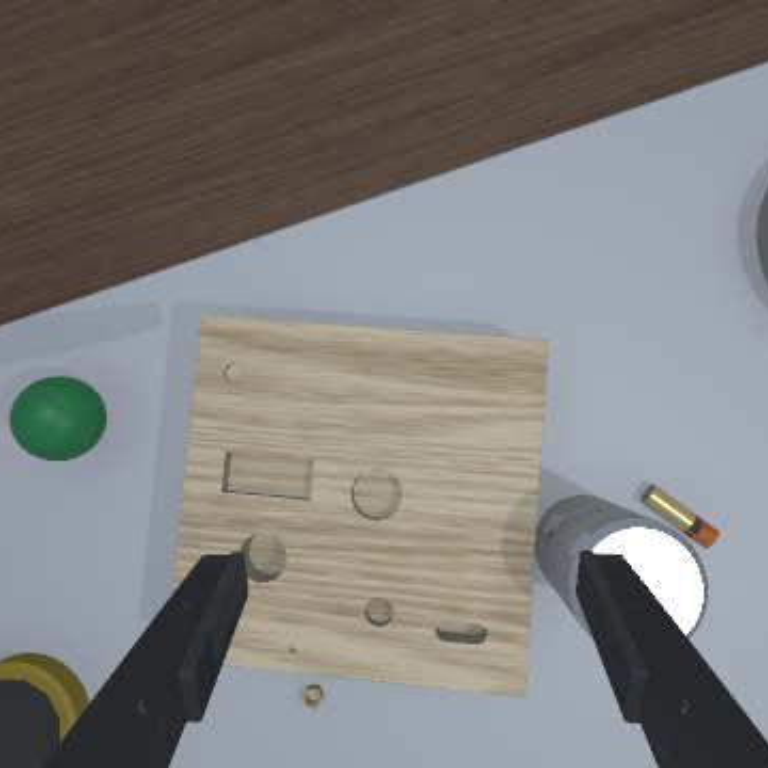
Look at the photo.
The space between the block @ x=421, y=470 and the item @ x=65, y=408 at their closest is 7.4cm.
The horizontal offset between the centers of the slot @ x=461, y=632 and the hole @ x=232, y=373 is 20.4cm.
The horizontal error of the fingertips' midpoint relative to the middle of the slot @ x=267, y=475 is 9.7cm.
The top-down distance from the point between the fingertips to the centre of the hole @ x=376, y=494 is 3.4cm.
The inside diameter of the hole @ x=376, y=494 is 3.0cm.
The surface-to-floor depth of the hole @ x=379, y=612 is 1.0cm.
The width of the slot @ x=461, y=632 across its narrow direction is 1.2cm.
